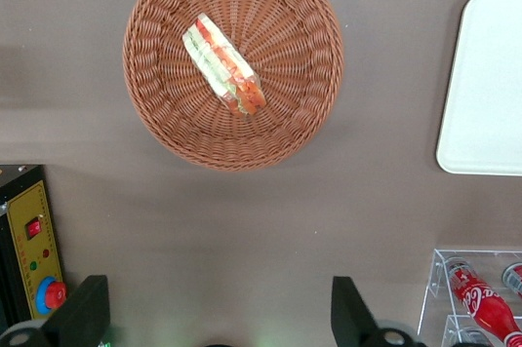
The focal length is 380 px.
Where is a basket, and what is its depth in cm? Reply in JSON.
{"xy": [172, 132], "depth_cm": 54.3}
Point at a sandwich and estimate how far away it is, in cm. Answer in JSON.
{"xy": [221, 63], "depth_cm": 45.3}
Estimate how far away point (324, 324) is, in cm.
69.1
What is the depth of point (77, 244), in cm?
65.3
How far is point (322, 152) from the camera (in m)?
0.59
